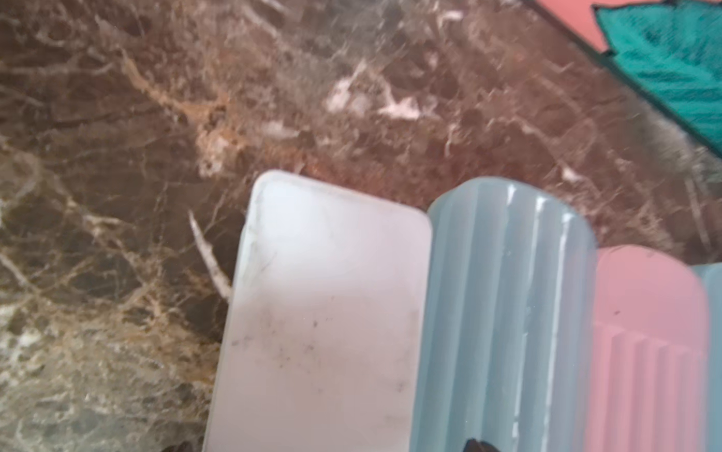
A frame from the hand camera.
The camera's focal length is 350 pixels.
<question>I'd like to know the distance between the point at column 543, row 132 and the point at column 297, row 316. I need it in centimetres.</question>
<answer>My estimate is 16 cm.</answer>
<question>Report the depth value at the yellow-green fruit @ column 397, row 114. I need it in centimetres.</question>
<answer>I don't see a yellow-green fruit.</answer>
